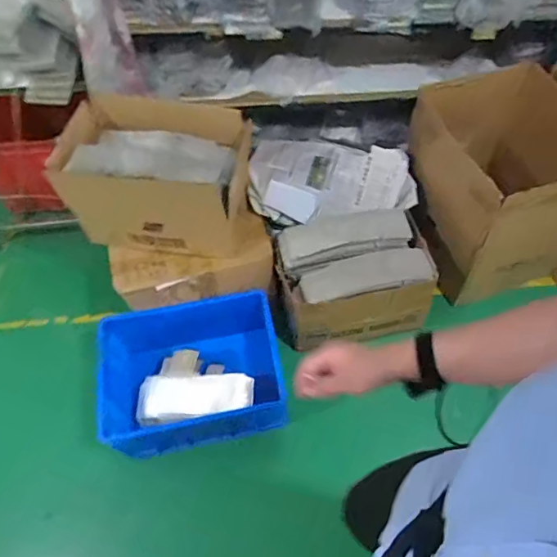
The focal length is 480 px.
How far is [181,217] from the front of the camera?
5.151 ft

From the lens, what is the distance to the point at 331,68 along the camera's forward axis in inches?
87.68

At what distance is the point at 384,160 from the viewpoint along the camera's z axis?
197.9cm

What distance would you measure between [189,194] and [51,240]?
1.431 metres

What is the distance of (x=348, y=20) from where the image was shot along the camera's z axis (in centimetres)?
183.3

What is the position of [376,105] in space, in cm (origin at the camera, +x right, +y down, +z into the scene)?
(44.5, -76.7, 216.7)

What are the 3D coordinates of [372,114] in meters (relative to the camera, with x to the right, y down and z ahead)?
(0.442, -0.750, 2.245)

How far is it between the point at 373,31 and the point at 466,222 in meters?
0.850

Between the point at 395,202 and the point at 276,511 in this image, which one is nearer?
the point at 276,511

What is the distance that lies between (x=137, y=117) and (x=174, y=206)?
435 millimetres

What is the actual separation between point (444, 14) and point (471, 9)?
107 mm

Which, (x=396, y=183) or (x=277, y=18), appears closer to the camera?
(x=277, y=18)

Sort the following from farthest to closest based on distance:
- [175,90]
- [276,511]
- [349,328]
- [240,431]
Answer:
[175,90]
[349,328]
[240,431]
[276,511]

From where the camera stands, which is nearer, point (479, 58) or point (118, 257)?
point (118, 257)

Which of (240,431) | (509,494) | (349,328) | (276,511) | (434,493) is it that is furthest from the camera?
(349,328)

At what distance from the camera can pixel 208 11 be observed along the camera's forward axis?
1748mm

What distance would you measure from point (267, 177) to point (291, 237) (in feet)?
0.911

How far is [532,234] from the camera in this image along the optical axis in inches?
70.84

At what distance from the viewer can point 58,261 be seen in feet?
9.017

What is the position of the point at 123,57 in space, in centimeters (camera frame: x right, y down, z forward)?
(-49.0, -70.8, 167.9)

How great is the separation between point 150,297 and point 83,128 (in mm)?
583

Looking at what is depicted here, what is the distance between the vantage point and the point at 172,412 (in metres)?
1.591

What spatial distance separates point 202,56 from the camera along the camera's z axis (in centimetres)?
193.0
